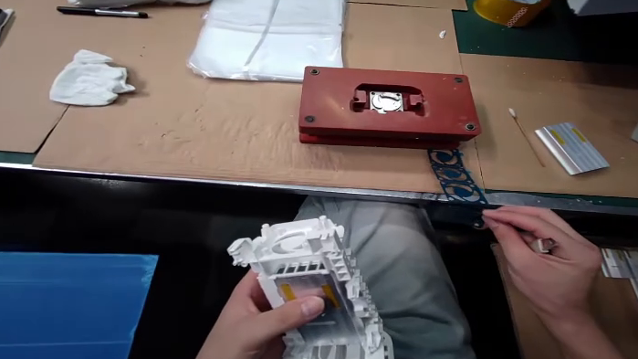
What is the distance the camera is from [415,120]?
32.7 cm

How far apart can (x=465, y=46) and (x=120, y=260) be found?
0.646 m

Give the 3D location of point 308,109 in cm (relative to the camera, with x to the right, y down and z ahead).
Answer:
(-1.2, -10.7, 32.4)

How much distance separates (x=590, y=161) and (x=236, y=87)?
0.492 m

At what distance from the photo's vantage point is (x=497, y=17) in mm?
460

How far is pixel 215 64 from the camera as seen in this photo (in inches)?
15.38

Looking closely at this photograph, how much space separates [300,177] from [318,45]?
10.65 inches

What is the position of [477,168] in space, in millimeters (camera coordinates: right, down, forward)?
(207, -21, 378)

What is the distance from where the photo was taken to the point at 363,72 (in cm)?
34.4

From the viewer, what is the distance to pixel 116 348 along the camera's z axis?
1.219 feet

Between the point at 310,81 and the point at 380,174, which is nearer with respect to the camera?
the point at 310,81

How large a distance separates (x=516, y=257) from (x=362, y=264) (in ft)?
0.619

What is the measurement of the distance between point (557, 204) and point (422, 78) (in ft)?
0.883

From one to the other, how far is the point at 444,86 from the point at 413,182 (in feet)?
0.533

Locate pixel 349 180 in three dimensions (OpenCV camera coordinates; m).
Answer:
(0.038, 0.000, 0.365)

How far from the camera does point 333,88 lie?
33.3 cm

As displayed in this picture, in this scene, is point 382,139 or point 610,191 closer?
point 382,139

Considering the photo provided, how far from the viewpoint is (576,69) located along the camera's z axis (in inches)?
17.53

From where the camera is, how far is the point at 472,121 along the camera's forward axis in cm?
32.7

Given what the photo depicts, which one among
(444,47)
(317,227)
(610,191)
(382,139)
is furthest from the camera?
(444,47)

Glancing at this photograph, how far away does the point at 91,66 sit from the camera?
378mm

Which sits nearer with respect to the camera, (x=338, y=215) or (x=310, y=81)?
(x=310, y=81)

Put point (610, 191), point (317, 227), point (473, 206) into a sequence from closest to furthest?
point (317, 227), point (473, 206), point (610, 191)
